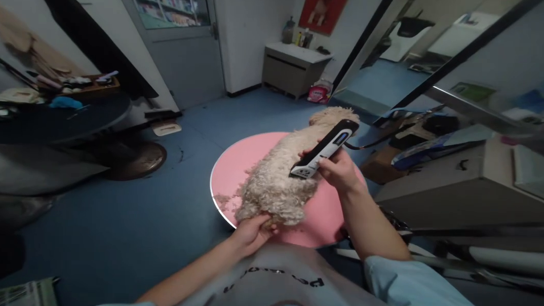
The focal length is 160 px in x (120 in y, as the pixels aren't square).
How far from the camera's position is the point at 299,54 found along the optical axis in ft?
6.574

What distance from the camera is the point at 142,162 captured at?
154.5 cm

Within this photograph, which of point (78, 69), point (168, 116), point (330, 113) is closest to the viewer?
point (330, 113)

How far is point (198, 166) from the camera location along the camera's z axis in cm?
171.1

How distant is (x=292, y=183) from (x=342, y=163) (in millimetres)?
110

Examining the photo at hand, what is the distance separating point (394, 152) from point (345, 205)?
1.730 metres

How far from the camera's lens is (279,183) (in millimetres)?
329

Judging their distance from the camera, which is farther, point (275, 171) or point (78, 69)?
point (78, 69)

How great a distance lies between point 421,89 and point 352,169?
2.277 metres

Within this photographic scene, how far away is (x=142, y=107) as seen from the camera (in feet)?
5.137

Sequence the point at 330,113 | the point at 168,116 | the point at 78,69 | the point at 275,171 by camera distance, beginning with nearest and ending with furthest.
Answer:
the point at 275,171 → the point at 330,113 → the point at 78,69 → the point at 168,116

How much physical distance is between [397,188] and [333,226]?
1085 millimetres

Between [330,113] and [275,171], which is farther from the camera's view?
[330,113]

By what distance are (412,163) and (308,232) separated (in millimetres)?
1394

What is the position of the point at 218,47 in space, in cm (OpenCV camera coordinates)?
(-59.3, -152.1, 171.7)

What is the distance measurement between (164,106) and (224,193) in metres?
1.727

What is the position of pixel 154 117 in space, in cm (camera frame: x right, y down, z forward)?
(-138.8, -54.5, 181.6)

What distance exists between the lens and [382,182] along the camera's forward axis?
5.394 feet

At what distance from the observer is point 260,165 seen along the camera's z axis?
1.268ft

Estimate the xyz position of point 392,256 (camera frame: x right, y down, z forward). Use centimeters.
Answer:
(21.9, 25.0, 30.8)

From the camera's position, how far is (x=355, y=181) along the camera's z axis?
314 millimetres

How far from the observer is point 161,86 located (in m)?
1.591
